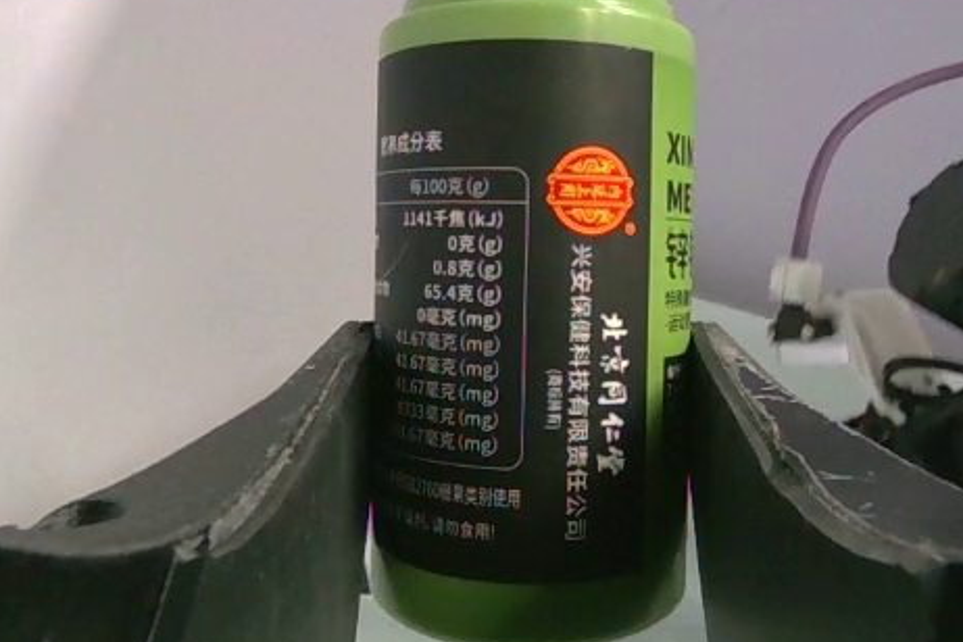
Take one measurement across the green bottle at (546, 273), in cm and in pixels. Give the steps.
True size ≈ 4.6 cm
Endpoints: (377, 270), (691, 277)
Size in pixels = √((691 − 377)² + (277 − 270)²) = 314 px
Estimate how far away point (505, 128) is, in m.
0.119
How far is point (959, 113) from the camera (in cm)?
74.6
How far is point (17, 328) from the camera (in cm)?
62.3
